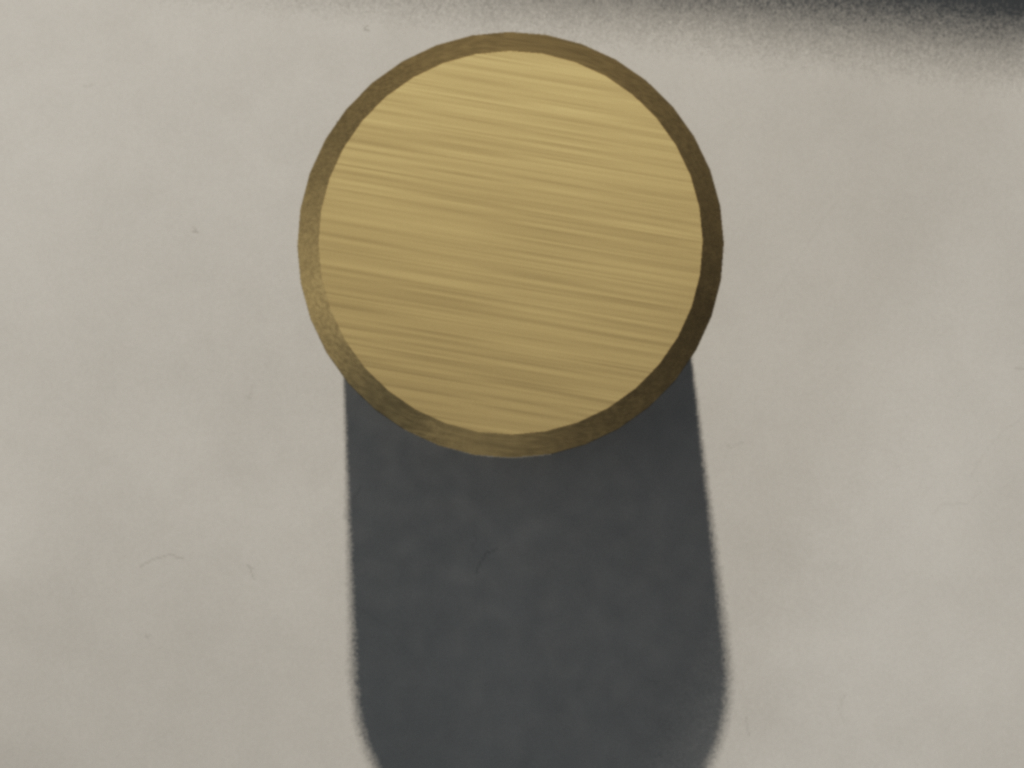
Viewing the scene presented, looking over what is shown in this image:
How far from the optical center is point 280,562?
1.713 feet

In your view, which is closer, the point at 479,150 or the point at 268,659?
the point at 479,150

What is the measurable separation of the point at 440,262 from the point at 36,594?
0.156 meters

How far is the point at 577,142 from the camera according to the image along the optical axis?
414 millimetres

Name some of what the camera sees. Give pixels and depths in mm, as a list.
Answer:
- can (510, 245): 414 mm

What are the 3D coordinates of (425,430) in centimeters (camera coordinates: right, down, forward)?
(-1.5, 0.8, 41.5)

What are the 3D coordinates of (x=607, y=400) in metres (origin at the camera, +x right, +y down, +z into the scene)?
(0.016, 0.003, 0.413)

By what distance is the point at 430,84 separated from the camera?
414mm

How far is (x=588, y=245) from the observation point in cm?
41.4

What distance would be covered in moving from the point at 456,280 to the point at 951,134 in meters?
0.157

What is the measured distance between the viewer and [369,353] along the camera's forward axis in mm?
413

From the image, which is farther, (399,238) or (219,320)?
(219,320)

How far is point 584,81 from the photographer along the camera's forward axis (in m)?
0.414

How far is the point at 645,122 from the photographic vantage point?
1.358ft

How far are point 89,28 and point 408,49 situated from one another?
0.229ft

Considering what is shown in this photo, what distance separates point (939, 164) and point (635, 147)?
0.432 ft

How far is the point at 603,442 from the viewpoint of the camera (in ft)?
1.715
